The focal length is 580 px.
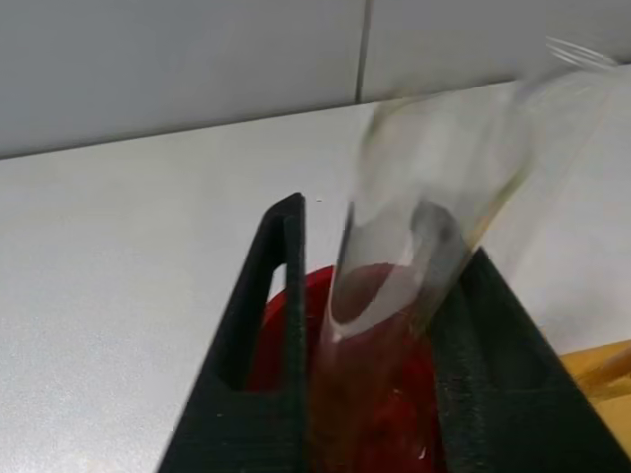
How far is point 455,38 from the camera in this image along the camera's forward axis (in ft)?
0.959

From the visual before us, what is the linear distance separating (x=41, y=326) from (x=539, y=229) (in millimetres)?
238

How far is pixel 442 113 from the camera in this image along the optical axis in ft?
1.046

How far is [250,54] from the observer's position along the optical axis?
0.274 meters

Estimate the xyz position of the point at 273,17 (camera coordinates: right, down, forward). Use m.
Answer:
(-0.019, -0.098, 0.258)

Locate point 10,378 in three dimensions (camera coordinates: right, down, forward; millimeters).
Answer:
(-132, 61, 247)

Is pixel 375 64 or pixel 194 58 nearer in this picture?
pixel 194 58

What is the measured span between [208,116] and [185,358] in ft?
0.424

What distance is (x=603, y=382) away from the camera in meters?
0.204

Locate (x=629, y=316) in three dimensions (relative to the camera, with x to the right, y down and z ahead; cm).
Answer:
(14.2, 3.6, 26.2)

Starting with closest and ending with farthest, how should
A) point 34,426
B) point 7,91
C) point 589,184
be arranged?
point 34,426, point 7,91, point 589,184

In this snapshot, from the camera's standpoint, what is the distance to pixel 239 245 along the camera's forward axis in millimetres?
279

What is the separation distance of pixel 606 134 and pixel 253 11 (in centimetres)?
19.8

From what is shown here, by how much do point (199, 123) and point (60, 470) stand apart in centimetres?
17.9

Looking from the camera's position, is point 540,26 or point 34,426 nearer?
point 34,426

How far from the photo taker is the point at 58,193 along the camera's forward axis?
29.3 centimetres

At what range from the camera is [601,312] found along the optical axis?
0.262 meters

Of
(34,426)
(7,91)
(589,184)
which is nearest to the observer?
(34,426)

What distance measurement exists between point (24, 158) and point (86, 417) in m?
0.146

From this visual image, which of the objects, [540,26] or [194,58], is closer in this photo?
[194,58]

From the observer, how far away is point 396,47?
0.948ft

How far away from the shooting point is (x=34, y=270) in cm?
27.2

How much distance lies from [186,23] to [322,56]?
68 mm
